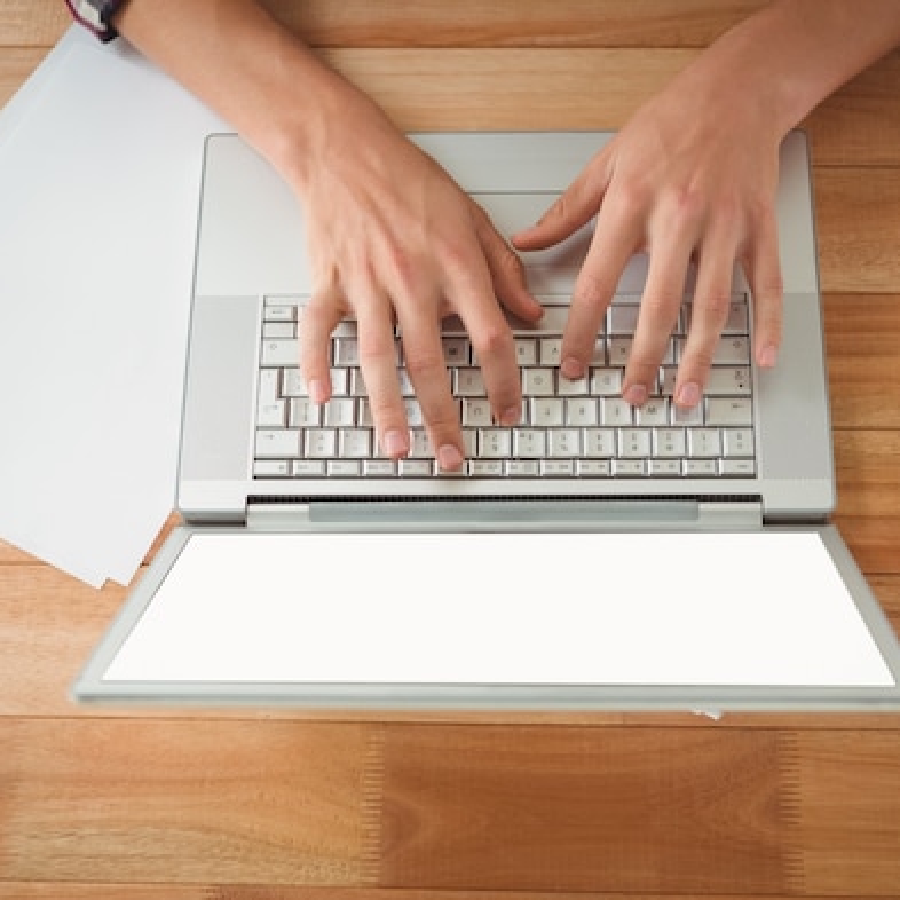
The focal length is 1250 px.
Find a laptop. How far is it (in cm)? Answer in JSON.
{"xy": [525, 511], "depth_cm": 68.3}
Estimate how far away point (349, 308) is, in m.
0.708
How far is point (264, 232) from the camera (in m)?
0.737
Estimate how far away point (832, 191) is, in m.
0.774
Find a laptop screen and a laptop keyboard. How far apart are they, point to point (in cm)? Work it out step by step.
Laptop screen: pixel (504, 619), depth ≈ 62.1 cm
Laptop keyboard: pixel (548, 411), depth ≈ 69.2 cm
Gap in the image plane ≈ 11.0 cm
Depth gap = 69.2 - 62.1 = 7.1 cm
Total distance = sqrt(gap in the image plane^2 + depth gap^2) = sqrt(11.0^2 + 7.1^2) = 13.1 cm
